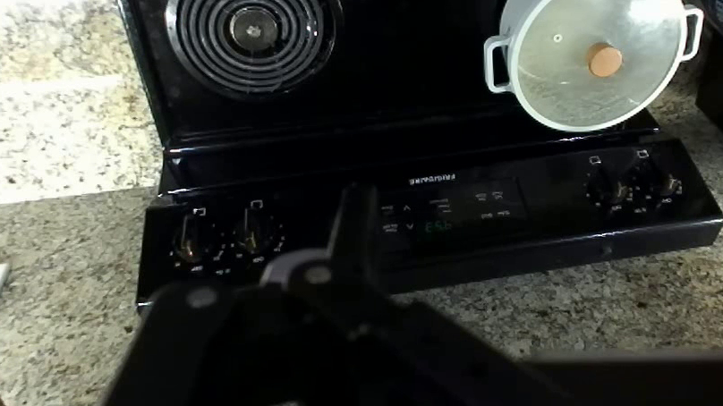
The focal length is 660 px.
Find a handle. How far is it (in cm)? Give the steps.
Pixel: (695, 12)
Opposite edges: (690, 59), (695, 7)
Size in pixels = √((695 − 690)² + (59 − 7)²) = 52 px
Actual size ≈ 7.0 cm
Depth = focal length × actual size / size in pixels = 660 × 7.0 / 52 = 88.8 cm
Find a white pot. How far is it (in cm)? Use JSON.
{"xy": [592, 4], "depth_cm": 84.5}
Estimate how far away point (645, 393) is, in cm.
8.9
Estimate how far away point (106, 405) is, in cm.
8.4
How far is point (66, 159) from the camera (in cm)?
98.0
